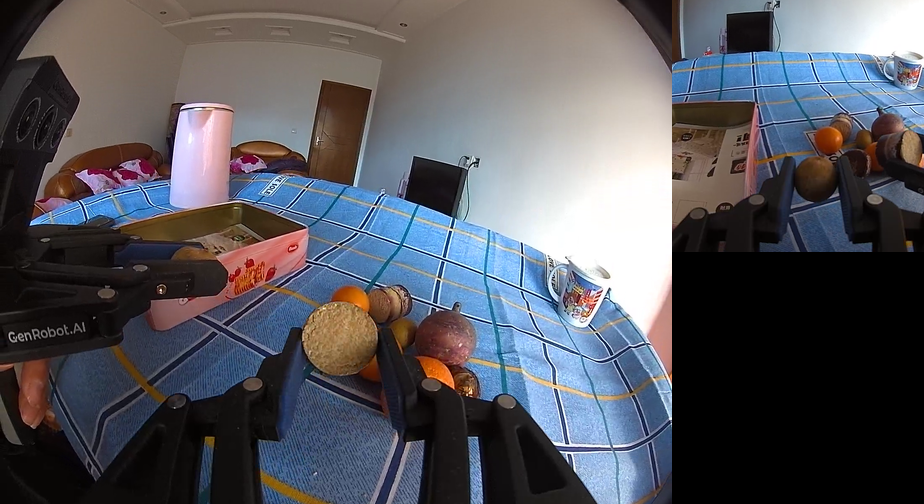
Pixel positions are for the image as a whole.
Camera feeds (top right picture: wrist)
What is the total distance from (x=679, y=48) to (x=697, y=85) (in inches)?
169.94

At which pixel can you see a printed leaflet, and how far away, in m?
(699,163), 0.222 m

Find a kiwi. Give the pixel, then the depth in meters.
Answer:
(864,139), 0.255 meters

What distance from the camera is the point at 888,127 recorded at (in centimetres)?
24.2

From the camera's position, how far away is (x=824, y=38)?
1430 millimetres

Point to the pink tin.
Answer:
(754, 150)

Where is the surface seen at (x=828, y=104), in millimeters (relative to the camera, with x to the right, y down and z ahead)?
(61, -42, 381)

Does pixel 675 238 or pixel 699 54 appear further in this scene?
pixel 699 54

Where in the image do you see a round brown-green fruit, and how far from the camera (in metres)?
(815, 179), 0.105 metres

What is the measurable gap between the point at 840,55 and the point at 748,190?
0.502 m

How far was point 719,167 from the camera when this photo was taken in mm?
218

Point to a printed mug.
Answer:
[906,70]

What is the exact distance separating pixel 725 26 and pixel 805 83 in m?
2.395

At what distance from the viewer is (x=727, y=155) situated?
0.237 m

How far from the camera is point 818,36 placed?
146.1 cm

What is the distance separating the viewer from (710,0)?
7.707 feet

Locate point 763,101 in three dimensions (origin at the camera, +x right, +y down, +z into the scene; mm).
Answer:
(-67, -47, 378)

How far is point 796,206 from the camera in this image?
0.590 ft

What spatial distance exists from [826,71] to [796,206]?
399 millimetres

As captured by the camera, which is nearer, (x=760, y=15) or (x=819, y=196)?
(x=819, y=196)

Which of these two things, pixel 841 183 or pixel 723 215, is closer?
pixel 723 215

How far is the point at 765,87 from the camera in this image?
432 millimetres
